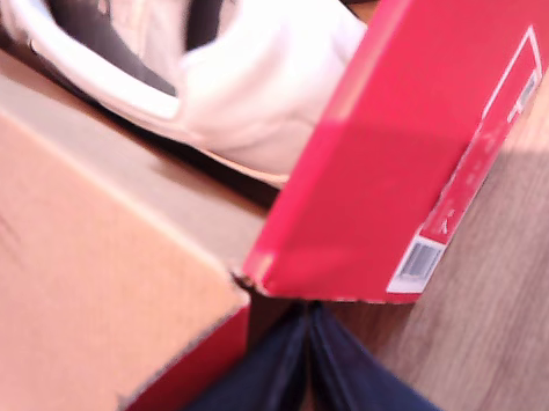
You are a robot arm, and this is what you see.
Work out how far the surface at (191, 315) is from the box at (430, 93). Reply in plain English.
The direct distance between the surface at (191, 315) and the box at (430, 93) works out to 7.5 centimeters.

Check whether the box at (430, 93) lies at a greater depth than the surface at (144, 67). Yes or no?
No.

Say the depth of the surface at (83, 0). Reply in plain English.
From the viewpoint of this photo, the surface at (83, 0) is 24.8 centimeters away.

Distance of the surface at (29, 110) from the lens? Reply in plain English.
The depth at the surface at (29, 110) is 17.0 centimeters.

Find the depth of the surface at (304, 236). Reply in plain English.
The range from the camera to the surface at (304, 236) is 10.8 centimeters.

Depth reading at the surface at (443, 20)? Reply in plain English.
The z-distance from the camera to the surface at (443, 20) is 11.2 centimeters.

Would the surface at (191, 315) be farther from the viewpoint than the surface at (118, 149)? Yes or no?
No.

